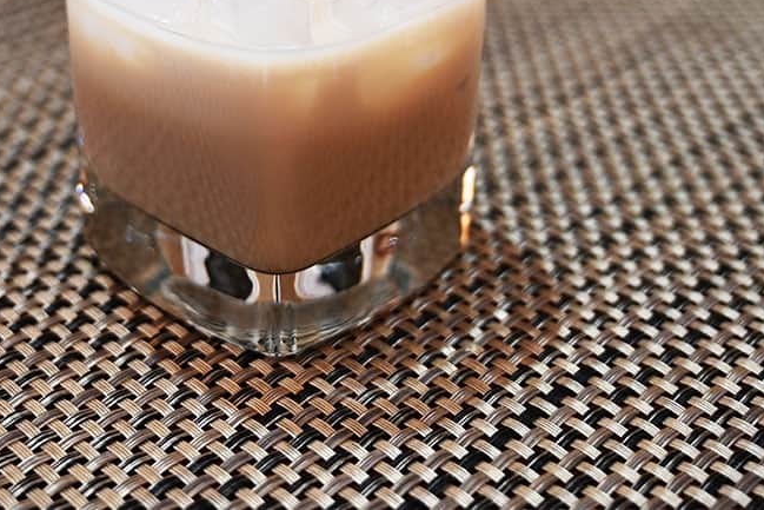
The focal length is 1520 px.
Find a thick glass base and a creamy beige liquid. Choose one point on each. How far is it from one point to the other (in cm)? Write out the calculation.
Thick glass base: pixel (278, 292), depth ≈ 30.2 cm
Creamy beige liquid: pixel (274, 73), depth ≈ 28.4 cm
Offset in the image plane ≈ 4.4 cm
Depth offset = 30.2 − 28.4 = 1.8 cm
Straight-line distance = √(offset in the image plane² + depth offset²) = √(4.4² + 1.8²) = 4.8 cm
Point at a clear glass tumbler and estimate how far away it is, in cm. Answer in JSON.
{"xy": [277, 39], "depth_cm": 28.4}
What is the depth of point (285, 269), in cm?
30.1
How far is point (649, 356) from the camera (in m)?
0.300
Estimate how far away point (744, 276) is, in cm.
32.6
